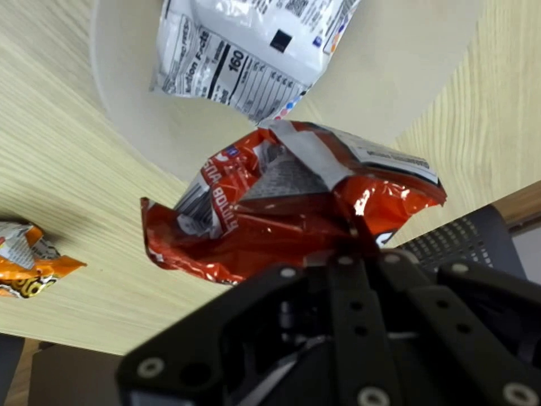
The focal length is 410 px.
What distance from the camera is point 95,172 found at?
1.171 feet

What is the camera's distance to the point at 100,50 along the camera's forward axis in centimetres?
18.4

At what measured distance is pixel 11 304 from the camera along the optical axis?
49.0 centimetres

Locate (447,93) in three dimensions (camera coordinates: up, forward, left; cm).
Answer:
(10.4, 38.9, -16.8)

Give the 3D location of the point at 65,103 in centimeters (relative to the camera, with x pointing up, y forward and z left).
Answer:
(7.2, 29.8, 14.9)

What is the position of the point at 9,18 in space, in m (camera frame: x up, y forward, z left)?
(0.110, 0.243, 0.155)

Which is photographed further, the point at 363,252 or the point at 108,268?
the point at 108,268

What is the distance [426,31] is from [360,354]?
0.226m

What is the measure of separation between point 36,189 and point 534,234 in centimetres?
278.4

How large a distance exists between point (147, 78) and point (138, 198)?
0.182 meters

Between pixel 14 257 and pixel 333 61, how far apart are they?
302mm

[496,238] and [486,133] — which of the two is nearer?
[486,133]

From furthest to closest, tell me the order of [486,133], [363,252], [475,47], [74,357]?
[74,357], [486,133], [475,47], [363,252]

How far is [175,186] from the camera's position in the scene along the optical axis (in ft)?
1.301

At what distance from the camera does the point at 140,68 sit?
230 mm

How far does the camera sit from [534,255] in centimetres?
243.3

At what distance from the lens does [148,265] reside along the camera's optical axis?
1.630 feet

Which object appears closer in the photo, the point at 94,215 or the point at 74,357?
the point at 94,215

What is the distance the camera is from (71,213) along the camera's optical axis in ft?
1.287

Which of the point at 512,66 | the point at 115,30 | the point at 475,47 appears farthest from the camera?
the point at 512,66

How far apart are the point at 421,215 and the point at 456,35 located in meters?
0.372

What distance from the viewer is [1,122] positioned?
11.67 inches

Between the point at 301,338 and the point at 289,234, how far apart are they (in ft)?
0.130
